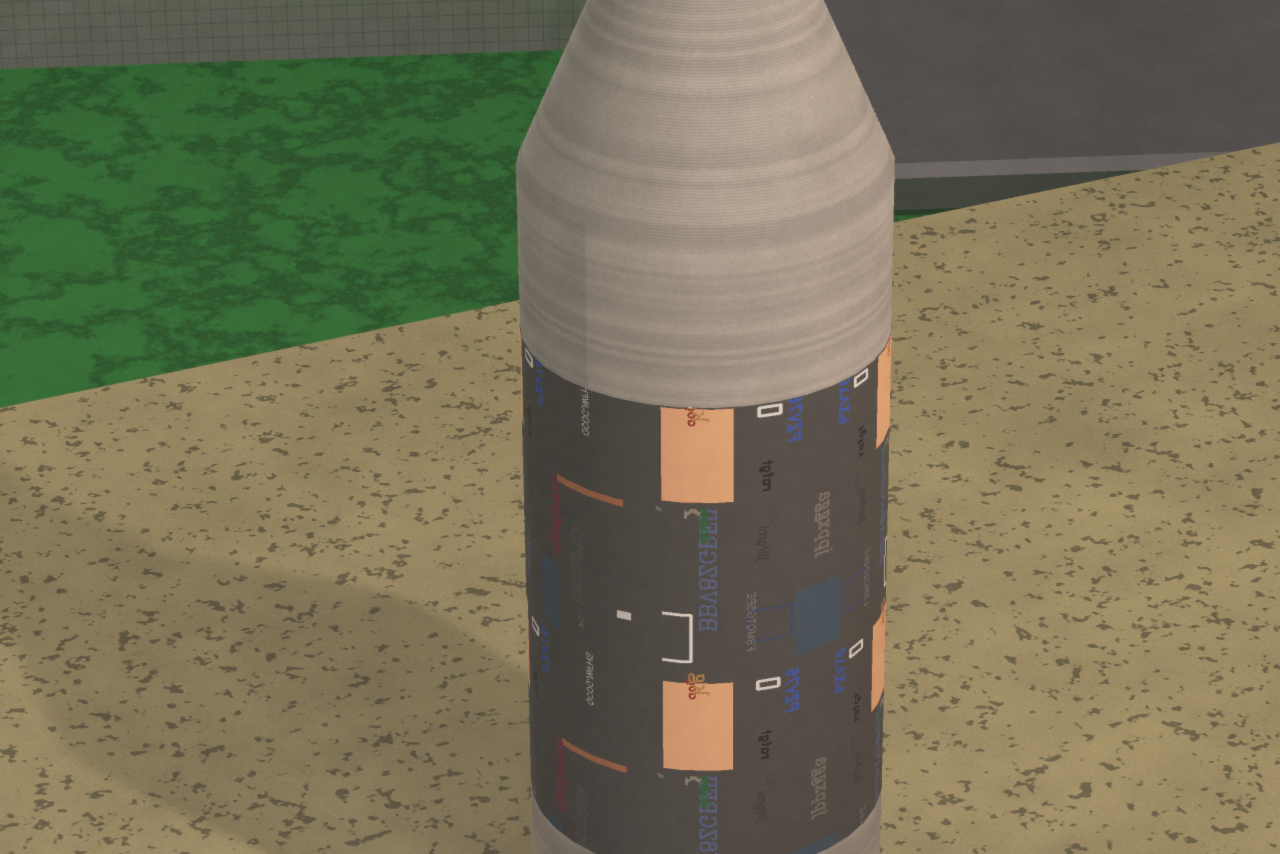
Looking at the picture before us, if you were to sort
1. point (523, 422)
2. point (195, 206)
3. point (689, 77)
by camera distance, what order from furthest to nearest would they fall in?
point (195, 206) > point (523, 422) > point (689, 77)

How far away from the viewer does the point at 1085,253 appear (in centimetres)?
123.4

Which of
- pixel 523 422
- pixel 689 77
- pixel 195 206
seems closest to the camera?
pixel 689 77

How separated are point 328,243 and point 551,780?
2.315m

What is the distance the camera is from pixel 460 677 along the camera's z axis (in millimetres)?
1025

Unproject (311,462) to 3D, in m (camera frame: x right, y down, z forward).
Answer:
(-0.088, 0.009, 1.124)

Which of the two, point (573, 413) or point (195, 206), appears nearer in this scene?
point (573, 413)

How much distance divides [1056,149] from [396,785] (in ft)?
4.180

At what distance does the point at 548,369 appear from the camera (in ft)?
2.761

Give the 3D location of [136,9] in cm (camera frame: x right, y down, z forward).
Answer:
(-41.6, -34.5, 347.1)

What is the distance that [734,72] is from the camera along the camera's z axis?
2.648 ft

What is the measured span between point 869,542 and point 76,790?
0.733 ft

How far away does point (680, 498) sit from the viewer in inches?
32.91

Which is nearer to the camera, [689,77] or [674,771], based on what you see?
[689,77]

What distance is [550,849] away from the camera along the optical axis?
2.951ft

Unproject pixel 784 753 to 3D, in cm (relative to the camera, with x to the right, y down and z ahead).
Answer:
(3.0, 6.7, 86.8)

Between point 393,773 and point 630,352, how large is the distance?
0.197 metres

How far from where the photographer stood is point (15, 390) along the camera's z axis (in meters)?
2.974

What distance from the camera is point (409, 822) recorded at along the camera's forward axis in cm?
96.9

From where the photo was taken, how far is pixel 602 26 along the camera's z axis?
81.7 cm

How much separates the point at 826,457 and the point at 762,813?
8.2cm
